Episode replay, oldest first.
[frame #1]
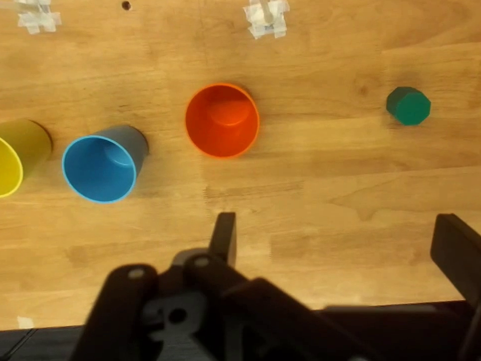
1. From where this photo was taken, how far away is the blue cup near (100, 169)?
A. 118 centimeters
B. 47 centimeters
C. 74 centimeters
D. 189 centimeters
B
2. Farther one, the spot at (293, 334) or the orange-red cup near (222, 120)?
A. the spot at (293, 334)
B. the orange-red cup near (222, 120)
B
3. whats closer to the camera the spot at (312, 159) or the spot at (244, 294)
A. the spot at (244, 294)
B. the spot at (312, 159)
A
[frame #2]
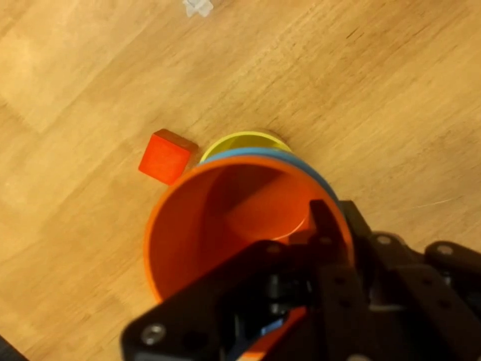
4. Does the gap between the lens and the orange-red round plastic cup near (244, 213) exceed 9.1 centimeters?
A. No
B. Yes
B
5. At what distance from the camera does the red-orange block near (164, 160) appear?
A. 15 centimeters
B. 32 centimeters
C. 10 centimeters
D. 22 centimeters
B
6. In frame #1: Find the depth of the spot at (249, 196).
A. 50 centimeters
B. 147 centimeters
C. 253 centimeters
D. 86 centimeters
A
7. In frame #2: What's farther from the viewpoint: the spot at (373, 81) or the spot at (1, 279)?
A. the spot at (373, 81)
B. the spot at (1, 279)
B
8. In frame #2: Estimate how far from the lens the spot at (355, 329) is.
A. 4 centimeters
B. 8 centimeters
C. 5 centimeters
B
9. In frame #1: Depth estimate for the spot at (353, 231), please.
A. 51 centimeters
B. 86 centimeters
A
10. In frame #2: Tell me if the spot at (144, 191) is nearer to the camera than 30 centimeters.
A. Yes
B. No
B
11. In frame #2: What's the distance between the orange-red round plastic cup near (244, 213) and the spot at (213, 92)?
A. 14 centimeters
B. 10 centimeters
A
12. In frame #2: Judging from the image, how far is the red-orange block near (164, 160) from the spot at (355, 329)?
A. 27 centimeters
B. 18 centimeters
A
